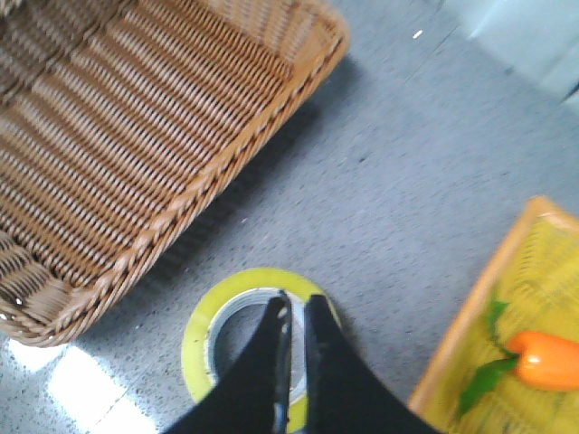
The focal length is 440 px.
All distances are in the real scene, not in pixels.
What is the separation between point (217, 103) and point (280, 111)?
8.7 cm

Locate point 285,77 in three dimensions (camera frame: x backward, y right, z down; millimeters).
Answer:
(-417, -7, -123)

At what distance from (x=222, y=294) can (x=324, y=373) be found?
10.56 inches

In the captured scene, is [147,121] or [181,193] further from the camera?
[147,121]

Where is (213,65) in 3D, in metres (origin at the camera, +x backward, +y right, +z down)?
(-0.413, -0.074, -0.132)

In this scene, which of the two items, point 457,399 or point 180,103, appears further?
point 180,103

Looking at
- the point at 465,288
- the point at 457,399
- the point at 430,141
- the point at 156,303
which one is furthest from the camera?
the point at 430,141

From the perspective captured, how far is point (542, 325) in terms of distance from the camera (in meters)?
0.36

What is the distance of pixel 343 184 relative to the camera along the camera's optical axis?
39.9 centimetres

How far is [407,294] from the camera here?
1.205 feet

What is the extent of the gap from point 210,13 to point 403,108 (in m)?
0.21

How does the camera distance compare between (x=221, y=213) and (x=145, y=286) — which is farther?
(x=221, y=213)

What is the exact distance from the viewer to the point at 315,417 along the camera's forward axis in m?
0.07

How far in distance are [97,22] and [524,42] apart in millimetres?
401

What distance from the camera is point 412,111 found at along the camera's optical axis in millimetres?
434

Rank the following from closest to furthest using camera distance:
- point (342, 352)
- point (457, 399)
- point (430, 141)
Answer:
point (342, 352) → point (457, 399) → point (430, 141)

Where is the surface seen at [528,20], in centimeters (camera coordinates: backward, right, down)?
(-40.1, 21.2, -16.8)

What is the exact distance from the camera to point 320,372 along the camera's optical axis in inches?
3.06

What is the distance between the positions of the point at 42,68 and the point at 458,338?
0.40 metres

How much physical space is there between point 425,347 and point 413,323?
0.02 meters

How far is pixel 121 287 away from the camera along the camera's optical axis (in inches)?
11.17

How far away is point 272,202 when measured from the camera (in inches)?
15.22

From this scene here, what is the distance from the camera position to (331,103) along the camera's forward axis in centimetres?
42.9
